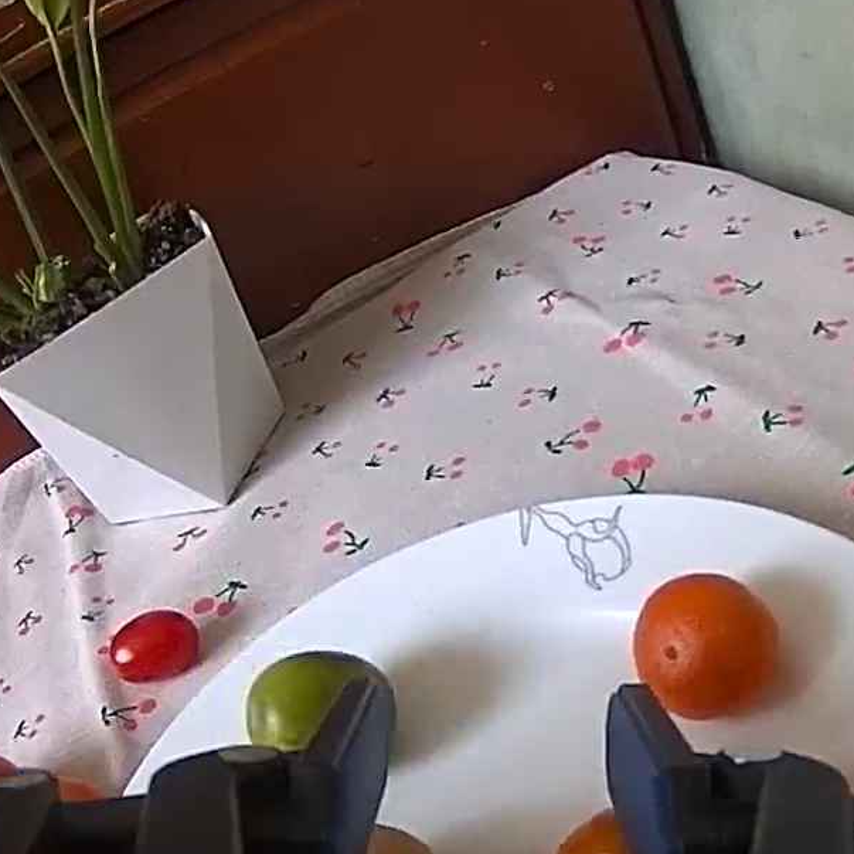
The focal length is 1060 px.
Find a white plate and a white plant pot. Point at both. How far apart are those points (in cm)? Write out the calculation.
White plate: at (497, 629), depth ≈ 25.0 cm
White plant pot: at (159, 398), depth ≈ 33.3 cm
Offset in the image plane ≈ 12.5 cm
Depth offset = 33.3 - 25.0 = 8.3 cm
Total distance = √(offset in the image plane² + depth offset²) = √(12.5² + 8.3²) = 15.0 cm
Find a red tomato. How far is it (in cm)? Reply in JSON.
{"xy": [150, 647], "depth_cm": 28.8}
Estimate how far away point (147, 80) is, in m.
0.369
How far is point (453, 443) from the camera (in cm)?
33.6
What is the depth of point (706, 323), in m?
0.330
